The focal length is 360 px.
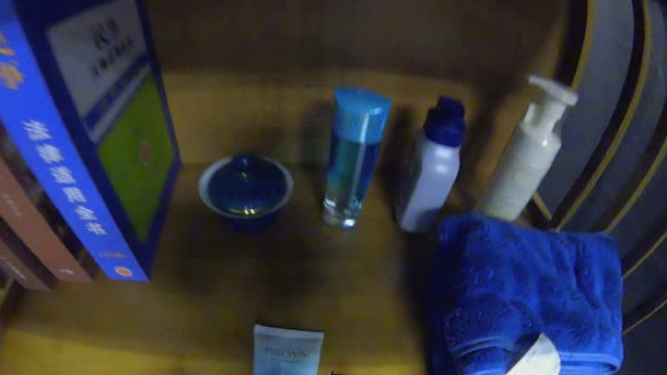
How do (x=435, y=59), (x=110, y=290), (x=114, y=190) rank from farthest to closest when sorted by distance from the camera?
(x=435, y=59) → (x=110, y=290) → (x=114, y=190)

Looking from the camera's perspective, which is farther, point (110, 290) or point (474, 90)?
point (474, 90)

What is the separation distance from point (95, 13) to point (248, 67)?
152mm

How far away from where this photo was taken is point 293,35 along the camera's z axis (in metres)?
0.290

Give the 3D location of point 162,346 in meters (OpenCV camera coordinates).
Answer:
(-0.131, 0.142, 0.231)

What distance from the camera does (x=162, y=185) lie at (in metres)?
0.333

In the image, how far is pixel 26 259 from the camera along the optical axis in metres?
0.215

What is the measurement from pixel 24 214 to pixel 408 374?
331 millimetres

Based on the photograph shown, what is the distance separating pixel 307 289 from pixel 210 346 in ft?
0.327

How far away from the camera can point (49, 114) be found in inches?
5.91

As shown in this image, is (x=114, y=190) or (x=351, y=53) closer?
(x=114, y=190)

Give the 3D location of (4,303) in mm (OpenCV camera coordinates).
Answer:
(-293, 110, 206)

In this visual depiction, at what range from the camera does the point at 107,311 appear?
0.244 meters

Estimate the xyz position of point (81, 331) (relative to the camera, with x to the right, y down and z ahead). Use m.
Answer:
(-0.208, 0.136, 0.222)

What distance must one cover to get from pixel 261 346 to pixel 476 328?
16.1 centimetres

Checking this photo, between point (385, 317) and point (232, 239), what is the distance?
16.4 cm

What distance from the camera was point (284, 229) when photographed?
0.344m

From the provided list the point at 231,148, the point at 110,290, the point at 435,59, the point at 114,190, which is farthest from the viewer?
the point at 231,148

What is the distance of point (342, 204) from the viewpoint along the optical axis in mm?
325

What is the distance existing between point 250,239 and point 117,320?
0.496 feet

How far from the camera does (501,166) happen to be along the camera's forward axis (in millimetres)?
290

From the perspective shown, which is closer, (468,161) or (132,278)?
(132,278)

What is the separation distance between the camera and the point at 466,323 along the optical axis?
208mm
